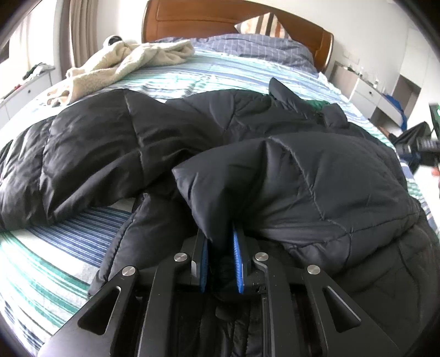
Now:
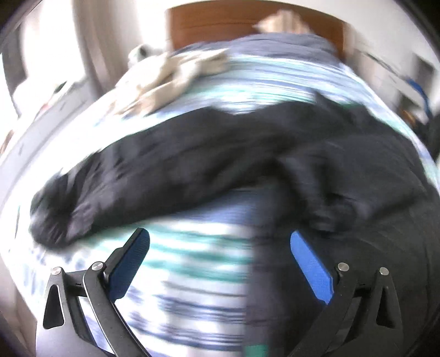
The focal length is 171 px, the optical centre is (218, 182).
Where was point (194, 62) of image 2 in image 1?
[145, 49]
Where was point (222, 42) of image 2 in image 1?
[195, 38]
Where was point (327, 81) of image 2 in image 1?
[298, 84]
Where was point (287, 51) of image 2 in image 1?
[261, 53]
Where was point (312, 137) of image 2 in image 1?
[257, 132]
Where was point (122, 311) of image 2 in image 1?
out of view
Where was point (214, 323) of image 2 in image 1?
out of view
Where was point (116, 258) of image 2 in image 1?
on the gripper
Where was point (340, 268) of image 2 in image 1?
on the gripper
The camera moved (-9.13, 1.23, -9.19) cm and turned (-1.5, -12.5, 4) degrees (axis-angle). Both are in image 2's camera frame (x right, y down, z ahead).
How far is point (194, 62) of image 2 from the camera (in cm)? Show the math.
Match in image 1: (145, 49)
Lens distortion: too large to triangulate
Depth by eye ≈ 53.3 cm
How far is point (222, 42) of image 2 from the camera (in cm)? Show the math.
Match in image 1: (195, 38)
Lens distortion: too large to triangulate
Depth by eye ≈ 118.0 cm
